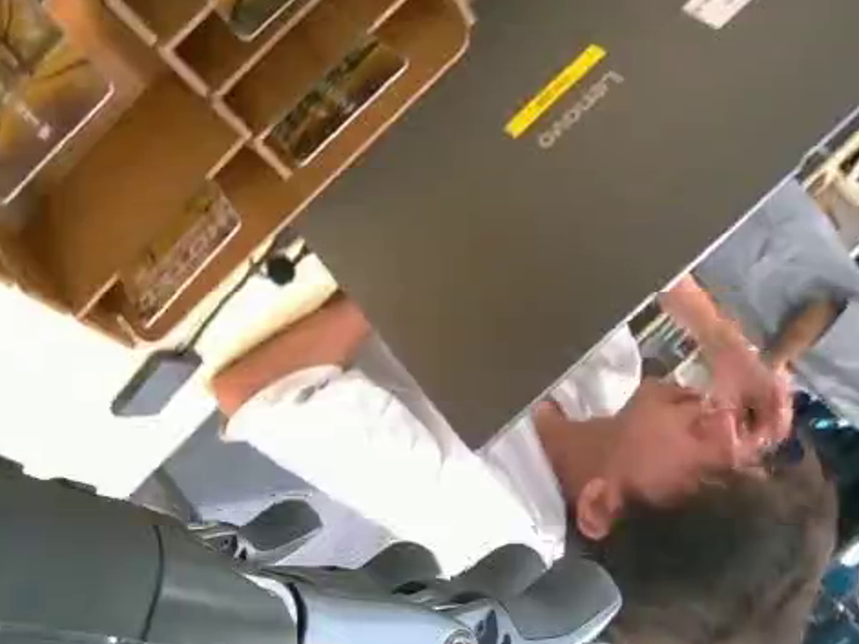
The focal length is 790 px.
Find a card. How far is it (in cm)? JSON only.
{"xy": [356, 81], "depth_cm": 30.7}
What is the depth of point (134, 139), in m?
0.330
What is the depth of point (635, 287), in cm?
42.9
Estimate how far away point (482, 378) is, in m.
0.448
